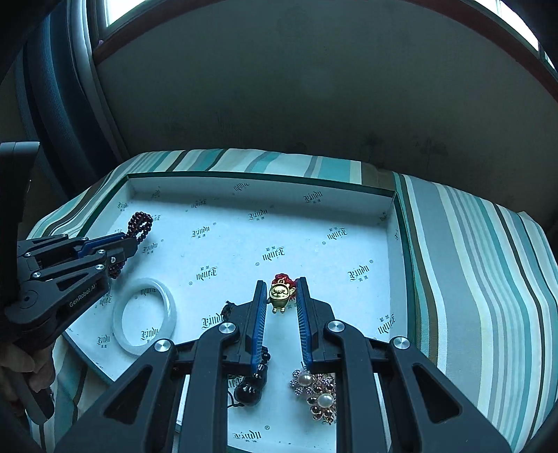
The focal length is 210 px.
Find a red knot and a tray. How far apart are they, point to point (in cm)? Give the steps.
Red knot: pixel (281, 294), depth: about 12.1 cm
Tray: pixel (401, 223), depth: about 14.9 cm
Offset across the image: about 10.4 cm
Depth offset = 14.9 - 12.1 = 2.8 cm
Total distance = sqrt(offset across the image^2 + depth offset^2) = sqrt(10.4^2 + 2.8^2) = 10.8 cm
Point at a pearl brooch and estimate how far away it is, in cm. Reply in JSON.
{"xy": [317, 394], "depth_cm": 9.6}
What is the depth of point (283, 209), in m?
0.204
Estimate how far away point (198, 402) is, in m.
0.042
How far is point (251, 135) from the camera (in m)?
0.533
